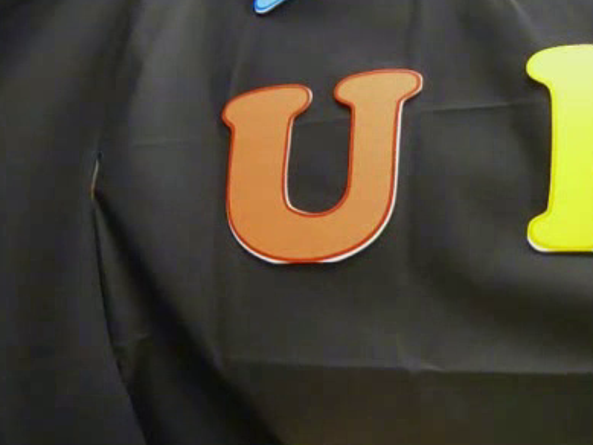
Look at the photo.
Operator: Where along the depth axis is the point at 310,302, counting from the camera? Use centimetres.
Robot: About 64.0 cm
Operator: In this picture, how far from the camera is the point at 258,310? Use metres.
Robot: About 0.684 m
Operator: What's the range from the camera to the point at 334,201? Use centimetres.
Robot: About 63.4 cm
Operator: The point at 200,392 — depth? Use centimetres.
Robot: About 74.8 cm
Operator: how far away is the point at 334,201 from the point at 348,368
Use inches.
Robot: About 9.4 in
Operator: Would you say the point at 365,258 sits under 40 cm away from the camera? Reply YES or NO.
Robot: NO
